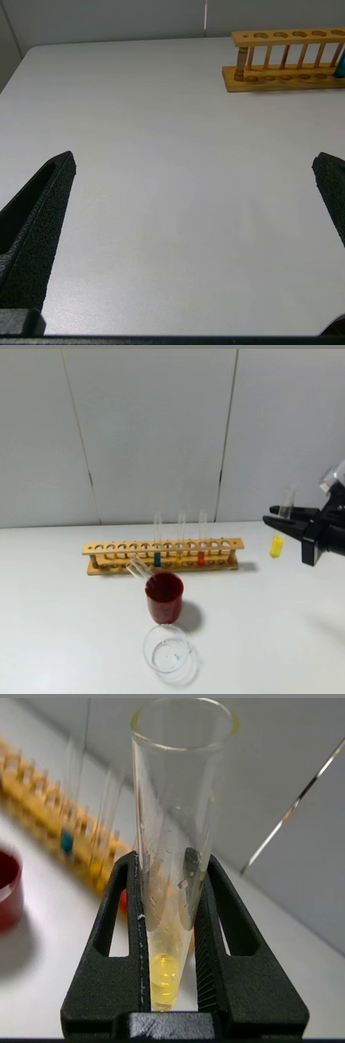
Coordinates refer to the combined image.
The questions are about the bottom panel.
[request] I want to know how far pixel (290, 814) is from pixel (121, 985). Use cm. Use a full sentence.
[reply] The straight-line distance between pixel (290, 814) and pixel (121, 985) is 41.0 centimetres.
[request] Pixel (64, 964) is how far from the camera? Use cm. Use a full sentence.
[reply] The range from the camera to pixel (64, 964) is 35.4 centimetres.
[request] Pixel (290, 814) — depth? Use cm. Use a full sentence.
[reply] Pixel (290, 814) appears at a camera distance of 43.9 centimetres.
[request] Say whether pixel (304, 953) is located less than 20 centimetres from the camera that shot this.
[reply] no
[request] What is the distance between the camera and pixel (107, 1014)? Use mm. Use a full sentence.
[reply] From the lens, pixel (107, 1014) is about 75 millimetres away.
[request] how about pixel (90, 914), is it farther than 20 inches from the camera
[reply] no
